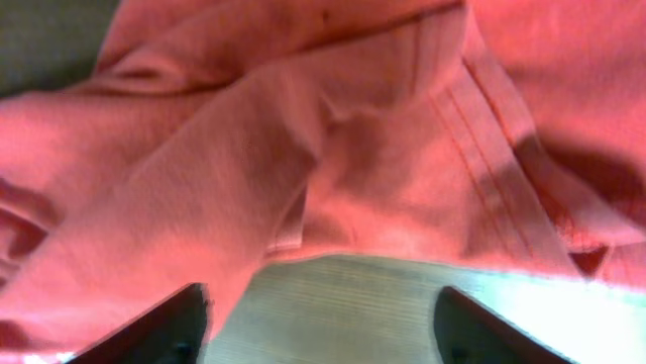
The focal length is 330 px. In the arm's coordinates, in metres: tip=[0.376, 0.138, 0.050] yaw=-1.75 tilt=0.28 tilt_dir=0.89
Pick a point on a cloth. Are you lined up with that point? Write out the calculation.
Cloth: at (284, 130)
Going straight down, the gripper lands at: (350, 224)
Error right in the picture ~ -0.026 m
Error up in the picture ~ 0.042 m
Picture right, in the arm's axes = (cos(yaw), sin(yaw)) = (cos(-1.75), sin(-1.75)) = (-0.178, -0.984)
Picture up, in the arm's axes = (-sin(yaw), cos(yaw)) = (0.984, -0.178)
Move = error right * picture right + error up * picture up = -0.026 * (-0.178, -0.984) + 0.042 * (0.984, -0.178) = (0.046, 0.018) m
Target = tip + move = (0.376, 0.138) + (0.046, 0.018) = (0.422, 0.156) m
Length of the move = sqrt(0.046**2 + 0.018**2) = 0.049 m
Lined up (within 0.02 m)? 0.049 >= 0.02, so no
